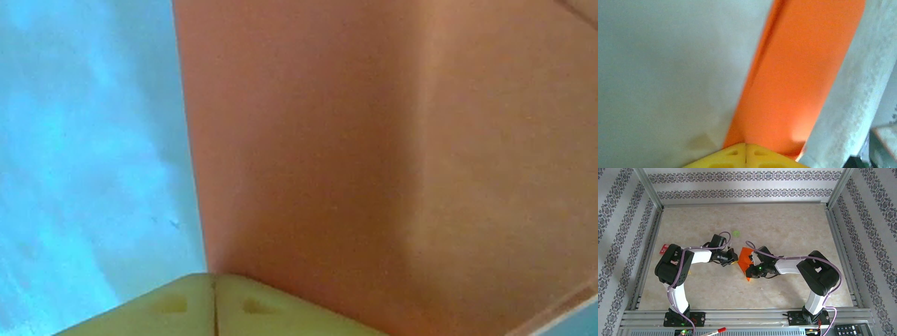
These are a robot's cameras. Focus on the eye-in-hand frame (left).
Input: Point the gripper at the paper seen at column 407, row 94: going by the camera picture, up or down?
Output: Up
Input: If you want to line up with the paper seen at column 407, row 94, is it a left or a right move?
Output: Right
